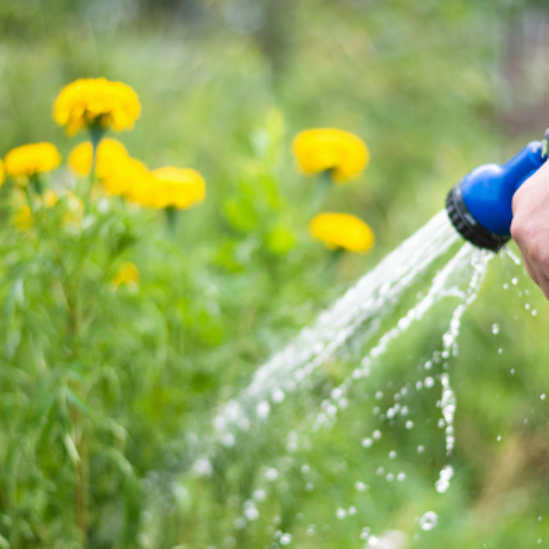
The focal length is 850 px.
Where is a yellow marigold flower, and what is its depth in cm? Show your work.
Location: (97, 105)
Edge pixels: (55, 107), (139, 104)
Apparent size = √((139 - 55)² + (107 - 104)²) = 84 px
Physical size ≈ 5.9 cm
Depth = focal length · physical size / apparent size = 850 · 5.9 / 84 = 59.7 cm
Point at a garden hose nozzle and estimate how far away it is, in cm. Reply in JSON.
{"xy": [497, 192], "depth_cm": 47.2}
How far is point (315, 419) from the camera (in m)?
0.776
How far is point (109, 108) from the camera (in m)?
0.593
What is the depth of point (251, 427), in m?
0.736
